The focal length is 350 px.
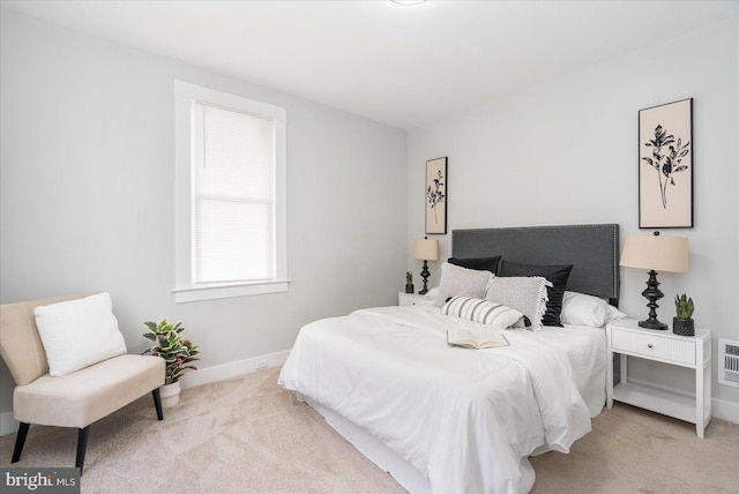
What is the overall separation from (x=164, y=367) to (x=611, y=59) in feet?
13.7

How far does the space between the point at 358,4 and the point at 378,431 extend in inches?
99.8

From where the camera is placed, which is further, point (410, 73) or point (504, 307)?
point (410, 73)

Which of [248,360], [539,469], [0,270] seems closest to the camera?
[539,469]

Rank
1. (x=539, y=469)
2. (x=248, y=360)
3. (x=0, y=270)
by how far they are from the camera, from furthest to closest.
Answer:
(x=248, y=360) > (x=0, y=270) > (x=539, y=469)

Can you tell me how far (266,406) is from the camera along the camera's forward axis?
2637 millimetres

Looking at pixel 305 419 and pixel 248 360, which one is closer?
pixel 305 419

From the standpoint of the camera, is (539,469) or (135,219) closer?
(539,469)

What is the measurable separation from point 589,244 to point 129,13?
12.5ft

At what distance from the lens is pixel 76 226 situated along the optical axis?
2494 millimetres

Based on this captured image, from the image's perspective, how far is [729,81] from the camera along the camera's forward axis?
2375 mm

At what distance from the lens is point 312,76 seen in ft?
10.5

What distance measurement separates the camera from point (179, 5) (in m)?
2.25

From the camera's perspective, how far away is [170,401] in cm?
261

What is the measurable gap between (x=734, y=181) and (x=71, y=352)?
14.3ft

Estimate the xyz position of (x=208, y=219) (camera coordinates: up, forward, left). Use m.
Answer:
(0.24, 3.13, 1.43)

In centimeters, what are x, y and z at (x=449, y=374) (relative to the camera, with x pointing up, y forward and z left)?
(-60, 165, -38)

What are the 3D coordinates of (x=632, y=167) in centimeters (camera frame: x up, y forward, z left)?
(63, 280, -209)

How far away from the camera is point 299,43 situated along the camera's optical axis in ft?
8.70

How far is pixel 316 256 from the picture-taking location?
384 centimetres

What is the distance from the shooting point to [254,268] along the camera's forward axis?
3422 mm

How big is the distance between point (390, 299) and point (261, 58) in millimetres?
3010

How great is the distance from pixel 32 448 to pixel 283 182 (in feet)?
8.52
